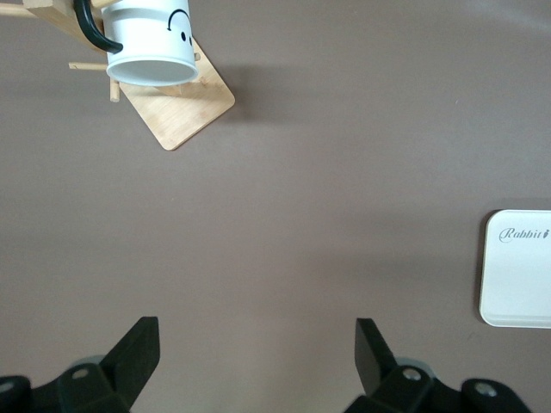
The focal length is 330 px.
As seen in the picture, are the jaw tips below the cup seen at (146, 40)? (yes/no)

Yes.

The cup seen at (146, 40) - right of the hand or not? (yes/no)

No

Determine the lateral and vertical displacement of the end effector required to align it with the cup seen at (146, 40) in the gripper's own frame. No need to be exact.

The gripper should go 12 cm left and 21 cm up.

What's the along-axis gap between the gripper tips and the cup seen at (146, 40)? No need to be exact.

Looks like 18 cm.

